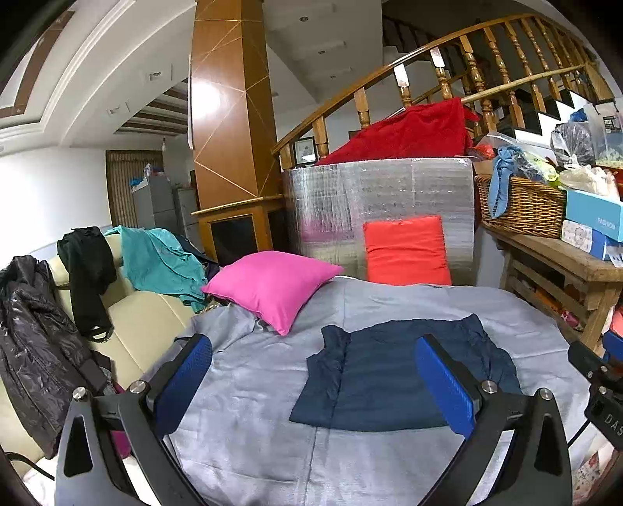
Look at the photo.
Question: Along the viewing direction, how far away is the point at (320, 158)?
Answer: approx. 47.1in

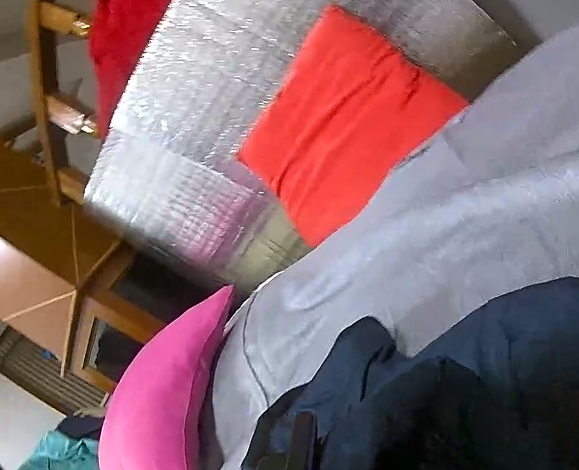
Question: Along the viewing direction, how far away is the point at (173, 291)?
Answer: approx. 44.0in

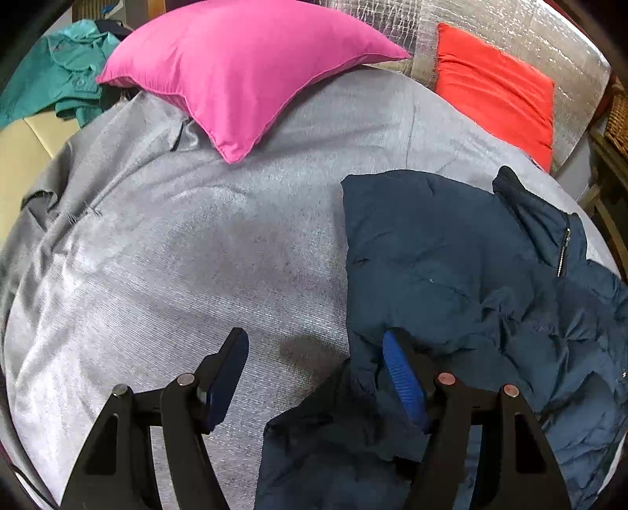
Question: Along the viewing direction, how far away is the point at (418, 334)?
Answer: approx. 4.4in

